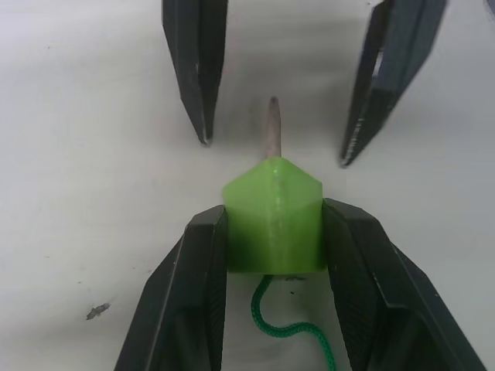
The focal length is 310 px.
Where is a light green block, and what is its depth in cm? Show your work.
Position in the image: (273, 216)
Edges: (270, 158), (275, 275)
Apparent size = sqrt((275 - 270)^2 + (275 - 158)^2) = 117 px
Actual size ≈ 3.2 cm
Depth = focal length * actual size / apparent size = 310 * 3.2 / 117 = 8.5 cm
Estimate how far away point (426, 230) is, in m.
0.097
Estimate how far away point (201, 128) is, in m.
0.105
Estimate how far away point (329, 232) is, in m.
0.087
